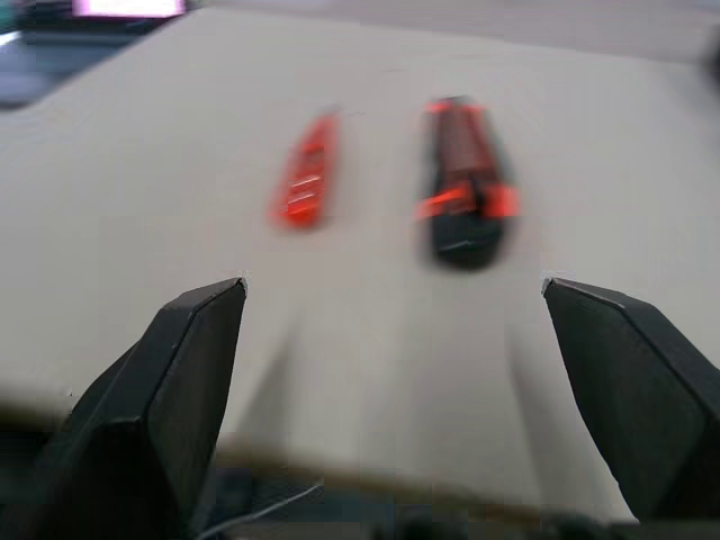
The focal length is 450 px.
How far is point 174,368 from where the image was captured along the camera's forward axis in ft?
0.209

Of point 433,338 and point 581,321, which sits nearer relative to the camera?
point 581,321

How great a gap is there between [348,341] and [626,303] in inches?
3.22

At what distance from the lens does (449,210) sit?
0.544 ft

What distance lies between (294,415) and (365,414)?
1.9 cm

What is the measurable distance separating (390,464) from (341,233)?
3.67 inches

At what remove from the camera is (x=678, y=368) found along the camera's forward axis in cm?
6.3

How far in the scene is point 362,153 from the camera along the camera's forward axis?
0.725 ft

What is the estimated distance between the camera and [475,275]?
163 millimetres

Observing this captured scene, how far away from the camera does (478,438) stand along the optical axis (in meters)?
0.118

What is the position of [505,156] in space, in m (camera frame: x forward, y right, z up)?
(0.222, 0.072, 0.057)

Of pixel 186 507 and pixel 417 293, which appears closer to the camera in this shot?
pixel 186 507

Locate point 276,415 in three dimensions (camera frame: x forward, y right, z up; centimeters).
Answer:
(12.2, -2.3, -4.0)

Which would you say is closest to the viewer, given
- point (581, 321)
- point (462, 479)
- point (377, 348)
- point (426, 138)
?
point (581, 321)

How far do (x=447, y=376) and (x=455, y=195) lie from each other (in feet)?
0.236

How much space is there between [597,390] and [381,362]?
2.56 inches

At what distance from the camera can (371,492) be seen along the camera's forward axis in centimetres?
11.0

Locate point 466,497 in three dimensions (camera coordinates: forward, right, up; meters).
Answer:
(0.107, 0.026, -0.055)

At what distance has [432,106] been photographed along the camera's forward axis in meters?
0.259

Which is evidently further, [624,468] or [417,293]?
[417,293]

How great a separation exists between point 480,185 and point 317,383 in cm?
10.0

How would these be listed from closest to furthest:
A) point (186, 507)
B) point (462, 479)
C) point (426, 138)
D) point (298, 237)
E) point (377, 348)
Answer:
point (186, 507) → point (462, 479) → point (377, 348) → point (298, 237) → point (426, 138)

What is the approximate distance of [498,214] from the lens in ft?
0.546
